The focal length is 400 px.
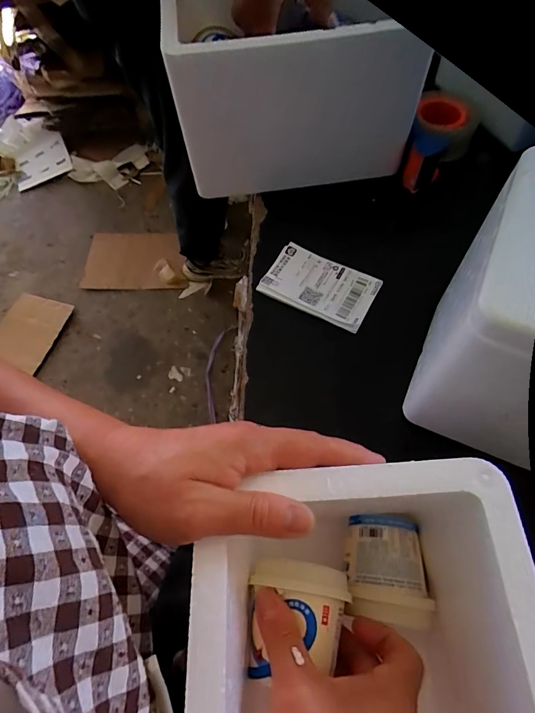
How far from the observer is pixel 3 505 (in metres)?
0.14

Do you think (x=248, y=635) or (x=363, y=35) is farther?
(x=363, y=35)

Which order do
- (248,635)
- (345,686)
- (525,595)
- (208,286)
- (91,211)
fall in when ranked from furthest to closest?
(91,211) → (208,286) → (248,635) → (345,686) → (525,595)

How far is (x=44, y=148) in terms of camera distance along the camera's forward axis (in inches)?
70.83

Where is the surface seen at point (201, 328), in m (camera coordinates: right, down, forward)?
(-0.233, -0.100, 1.398)

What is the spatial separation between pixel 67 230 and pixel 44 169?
1.084ft

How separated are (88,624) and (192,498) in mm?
62

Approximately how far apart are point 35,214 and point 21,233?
103mm

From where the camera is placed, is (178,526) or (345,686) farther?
(345,686)

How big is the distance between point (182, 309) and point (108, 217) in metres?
0.66

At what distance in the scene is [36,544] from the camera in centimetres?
14.4

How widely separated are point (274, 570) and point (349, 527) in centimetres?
8.1

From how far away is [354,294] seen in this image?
1.552ft

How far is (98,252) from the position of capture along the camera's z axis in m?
1.63

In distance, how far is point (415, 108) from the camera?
498mm

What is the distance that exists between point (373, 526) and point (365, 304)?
25.3cm

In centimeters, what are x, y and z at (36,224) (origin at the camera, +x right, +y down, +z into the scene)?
(-100.0, -57.3, 171.2)

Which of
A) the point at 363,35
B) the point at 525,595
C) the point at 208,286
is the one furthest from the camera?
the point at 208,286

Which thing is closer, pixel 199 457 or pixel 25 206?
pixel 199 457

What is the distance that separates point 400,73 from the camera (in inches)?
17.39

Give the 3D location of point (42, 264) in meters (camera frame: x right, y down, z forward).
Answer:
(-0.884, -0.362, 1.556)

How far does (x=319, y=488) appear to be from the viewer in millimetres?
213

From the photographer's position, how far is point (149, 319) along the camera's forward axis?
55.36 inches
